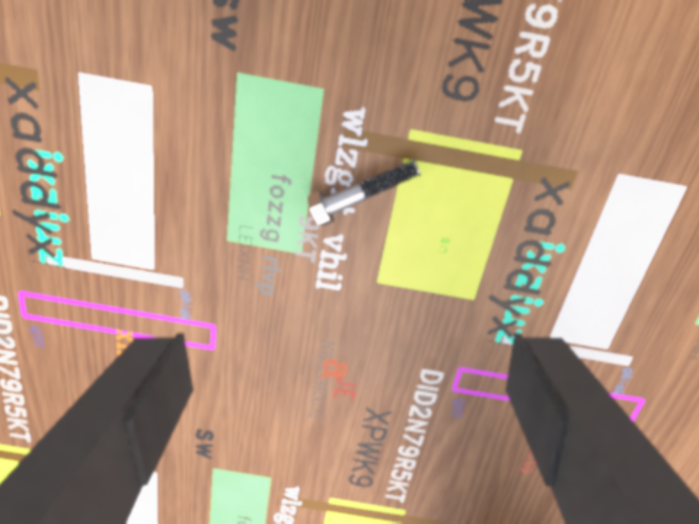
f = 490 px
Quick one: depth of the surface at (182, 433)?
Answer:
10.5 inches
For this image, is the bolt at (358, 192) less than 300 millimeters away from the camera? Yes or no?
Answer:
Yes
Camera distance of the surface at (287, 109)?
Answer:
7.4 inches
